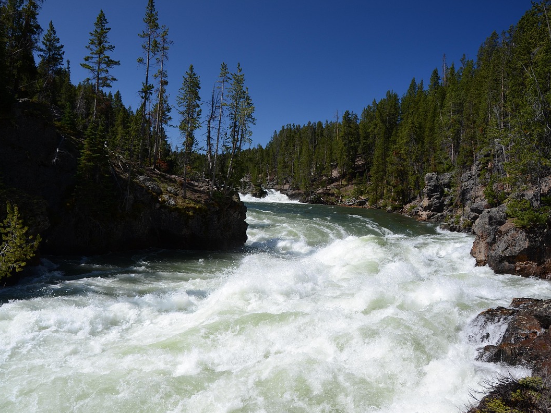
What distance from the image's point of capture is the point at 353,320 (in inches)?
393

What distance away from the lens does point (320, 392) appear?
690cm

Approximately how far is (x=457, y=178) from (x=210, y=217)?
3445cm

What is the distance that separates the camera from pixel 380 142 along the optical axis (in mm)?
63432

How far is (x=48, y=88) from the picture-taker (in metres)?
28.8

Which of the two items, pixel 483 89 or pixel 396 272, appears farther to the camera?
pixel 483 89

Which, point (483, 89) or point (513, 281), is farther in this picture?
point (483, 89)

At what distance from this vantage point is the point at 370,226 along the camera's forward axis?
33677mm

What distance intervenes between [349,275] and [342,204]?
53451mm

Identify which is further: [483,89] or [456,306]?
[483,89]

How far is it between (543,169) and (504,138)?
287 cm

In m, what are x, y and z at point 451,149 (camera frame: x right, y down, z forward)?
(28.97, -9.36, 49.32)

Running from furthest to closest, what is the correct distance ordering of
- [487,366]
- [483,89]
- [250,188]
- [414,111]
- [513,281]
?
[250,188] > [414,111] > [483,89] > [513,281] > [487,366]

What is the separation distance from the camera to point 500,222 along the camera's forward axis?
17020 millimetres

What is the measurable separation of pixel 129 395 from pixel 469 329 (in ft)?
31.3

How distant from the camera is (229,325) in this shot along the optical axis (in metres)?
9.82

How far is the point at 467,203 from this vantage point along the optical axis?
3393cm

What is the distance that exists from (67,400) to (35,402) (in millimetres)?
607

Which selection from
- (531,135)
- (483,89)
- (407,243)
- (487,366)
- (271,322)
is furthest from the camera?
(483,89)

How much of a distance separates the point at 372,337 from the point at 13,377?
9086 millimetres

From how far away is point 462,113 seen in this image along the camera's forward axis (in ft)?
164

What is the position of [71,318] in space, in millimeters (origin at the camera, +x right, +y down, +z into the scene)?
(-6516, 3567, 9701)

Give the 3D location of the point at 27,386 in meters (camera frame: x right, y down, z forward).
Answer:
(-5.54, 4.02, 6.81)
